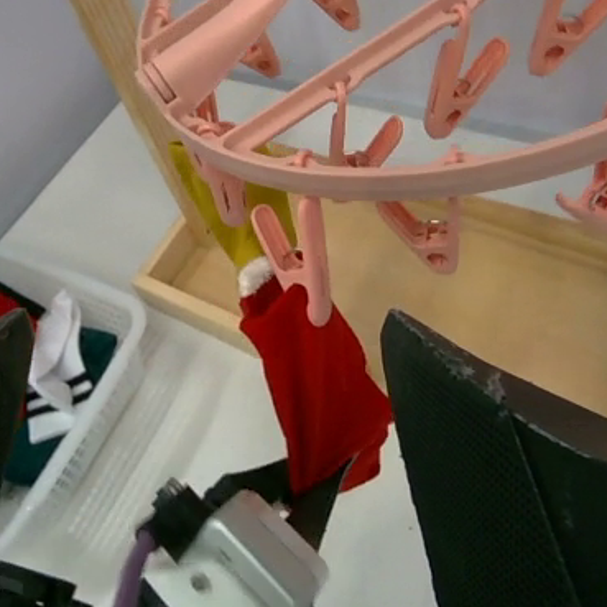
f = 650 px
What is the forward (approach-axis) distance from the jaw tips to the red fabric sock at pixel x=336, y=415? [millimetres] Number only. 55
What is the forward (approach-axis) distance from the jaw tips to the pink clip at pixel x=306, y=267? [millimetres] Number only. 86
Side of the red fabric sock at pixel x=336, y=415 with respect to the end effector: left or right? right
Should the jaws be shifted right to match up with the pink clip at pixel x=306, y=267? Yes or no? yes
